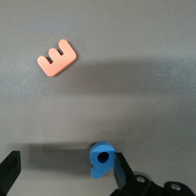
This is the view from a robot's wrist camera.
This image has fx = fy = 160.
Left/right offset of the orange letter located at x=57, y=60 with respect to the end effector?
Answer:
left: 0.7 cm
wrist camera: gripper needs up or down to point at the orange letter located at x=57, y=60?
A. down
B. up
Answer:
B. up
